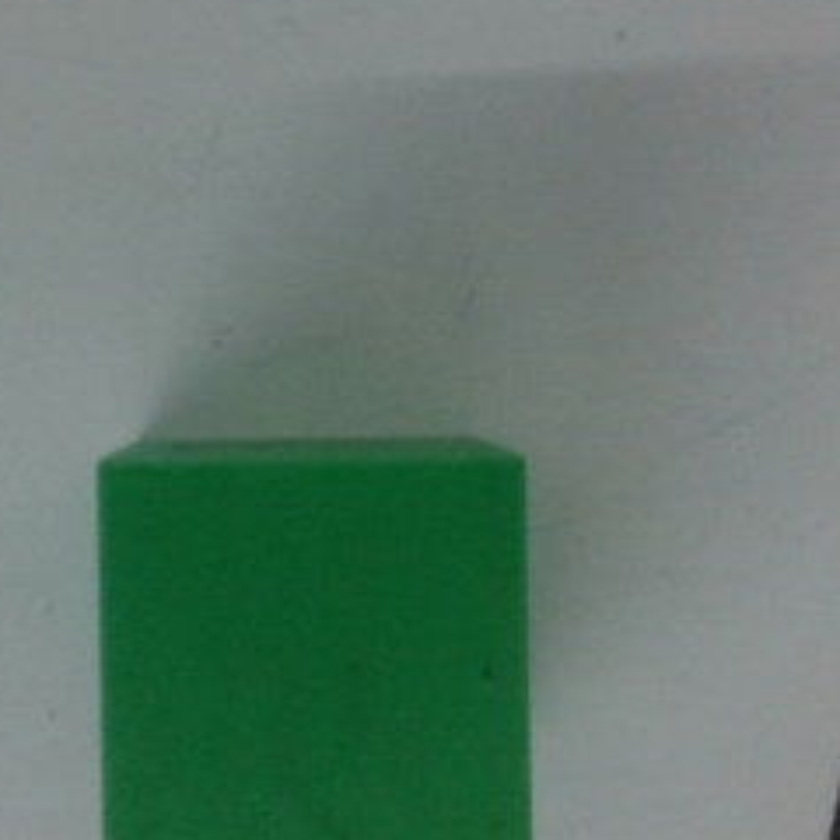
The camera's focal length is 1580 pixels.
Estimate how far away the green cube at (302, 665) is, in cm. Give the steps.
True size ~ 4.9 cm
Endpoints: (101, 668), (525, 662)
Apparent size = sqrt((525 - 101)**2 + (668 - 662)**2) = 424 px
Distance from the camera = focal length * true size / apparent size = 1580 * 4.9 / 424 = 18.3 cm
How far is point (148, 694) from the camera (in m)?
0.183
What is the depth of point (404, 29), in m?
0.227
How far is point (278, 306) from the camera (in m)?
0.229
